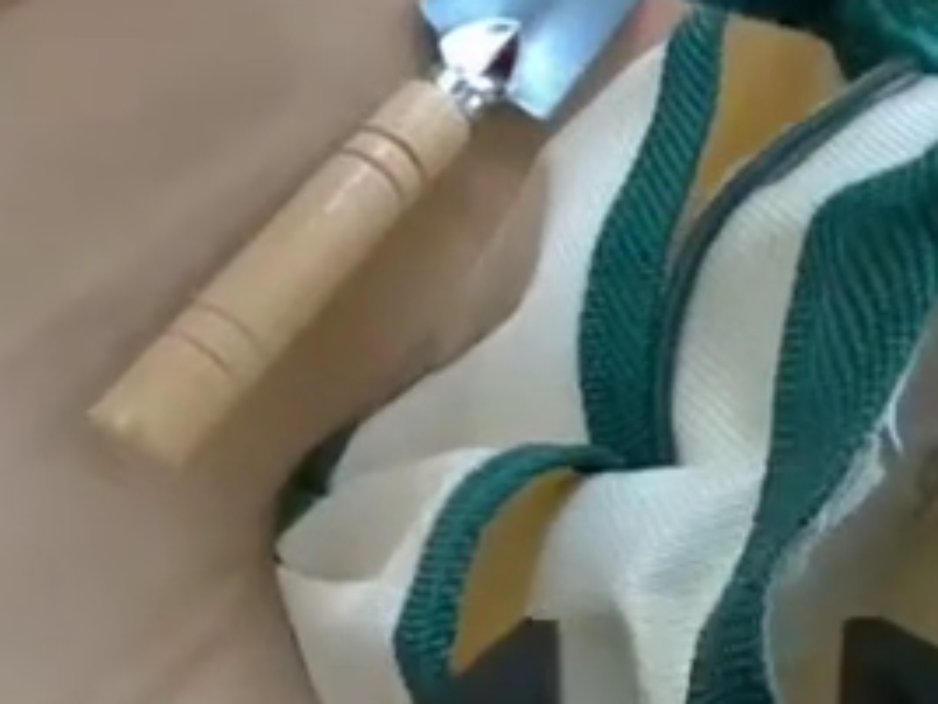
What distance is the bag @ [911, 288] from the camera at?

10.7 centimetres

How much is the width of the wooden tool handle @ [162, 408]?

1.7 centimetres

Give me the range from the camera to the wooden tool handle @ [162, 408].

19.1 centimetres

